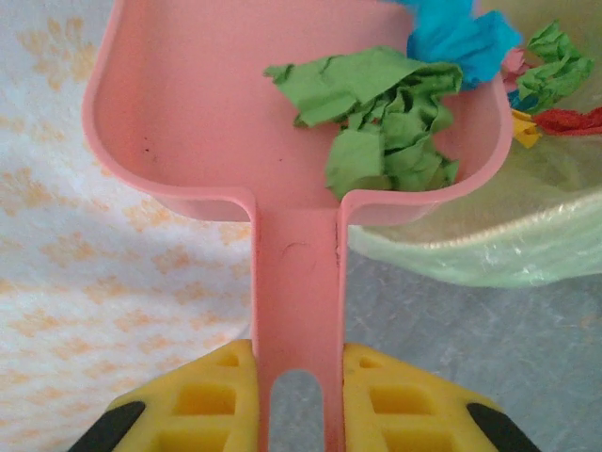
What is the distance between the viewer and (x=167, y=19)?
14.6 cm

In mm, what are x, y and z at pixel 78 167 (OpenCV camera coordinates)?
(-214, -53, 345)

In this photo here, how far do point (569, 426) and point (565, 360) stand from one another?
6.1 cm

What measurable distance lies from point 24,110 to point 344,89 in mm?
294

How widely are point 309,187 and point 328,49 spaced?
6.0 centimetres

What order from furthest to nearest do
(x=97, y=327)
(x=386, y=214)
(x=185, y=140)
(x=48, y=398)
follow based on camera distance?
(x=48, y=398)
(x=97, y=327)
(x=185, y=140)
(x=386, y=214)

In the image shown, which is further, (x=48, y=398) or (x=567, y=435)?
(x=48, y=398)

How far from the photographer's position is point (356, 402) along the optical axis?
2.53 inches

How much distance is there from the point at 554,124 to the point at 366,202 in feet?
0.963

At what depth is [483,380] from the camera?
412 millimetres

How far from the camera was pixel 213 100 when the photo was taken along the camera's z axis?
14.2cm

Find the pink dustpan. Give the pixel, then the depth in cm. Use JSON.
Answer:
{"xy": [170, 104], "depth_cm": 13.9}

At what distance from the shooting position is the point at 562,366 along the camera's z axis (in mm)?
365

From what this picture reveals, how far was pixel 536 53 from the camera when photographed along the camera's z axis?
0.322 meters

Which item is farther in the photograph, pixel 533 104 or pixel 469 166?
pixel 533 104

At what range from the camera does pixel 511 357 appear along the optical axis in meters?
0.397

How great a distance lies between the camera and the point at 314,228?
9.7cm

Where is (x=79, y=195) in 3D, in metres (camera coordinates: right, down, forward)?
(-0.226, -0.028, 0.366)
